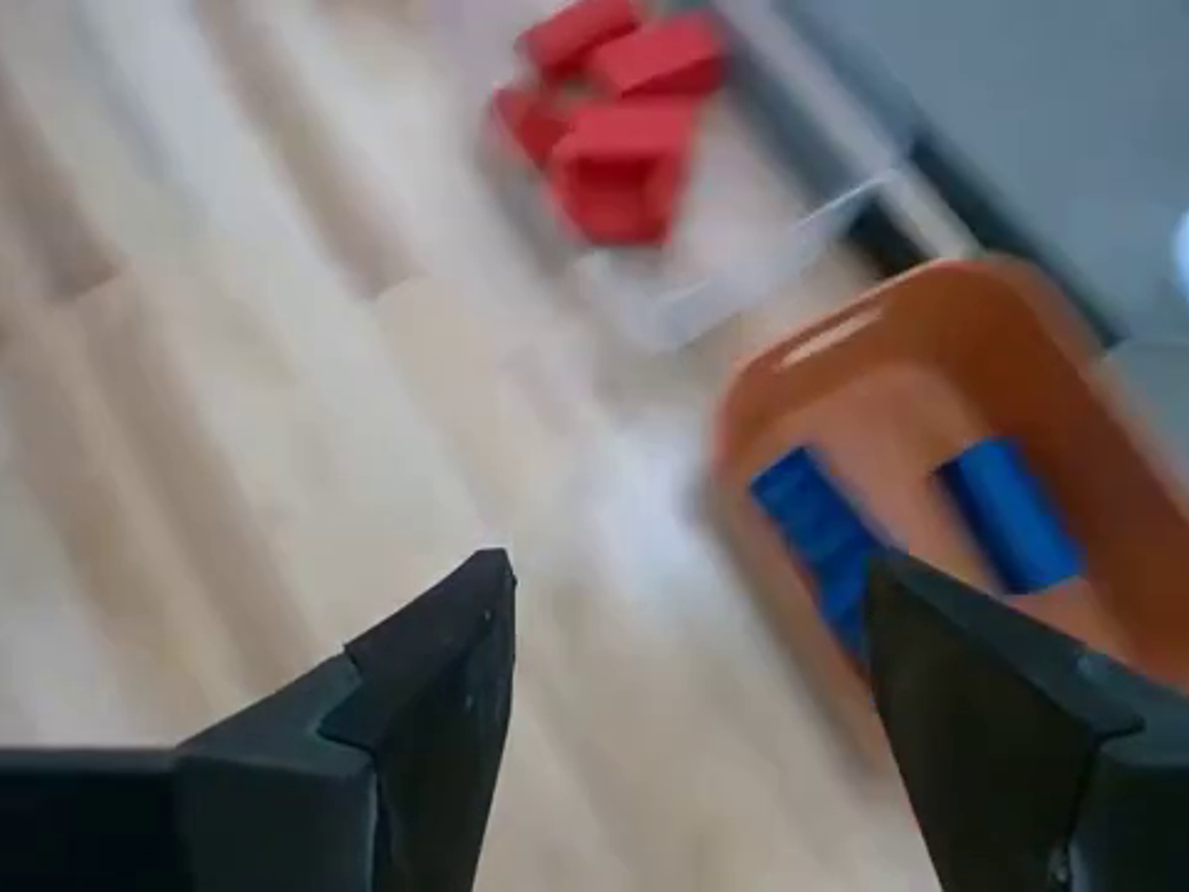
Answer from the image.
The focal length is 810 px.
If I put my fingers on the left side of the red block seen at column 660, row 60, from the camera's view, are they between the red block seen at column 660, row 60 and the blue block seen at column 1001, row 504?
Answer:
no
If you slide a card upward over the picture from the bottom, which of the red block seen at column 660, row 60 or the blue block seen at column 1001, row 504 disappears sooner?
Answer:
the blue block
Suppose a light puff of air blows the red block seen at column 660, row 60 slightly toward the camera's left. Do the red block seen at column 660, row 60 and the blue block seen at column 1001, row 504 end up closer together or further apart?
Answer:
further apart
